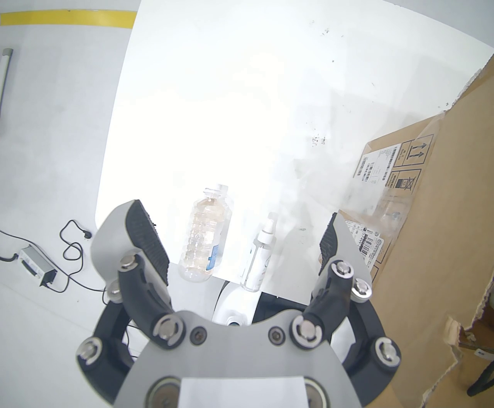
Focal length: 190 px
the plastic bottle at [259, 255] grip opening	3.9 centimeters
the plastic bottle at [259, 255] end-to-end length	14.0 centimeters
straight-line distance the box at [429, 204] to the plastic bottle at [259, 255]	24.4 centimeters
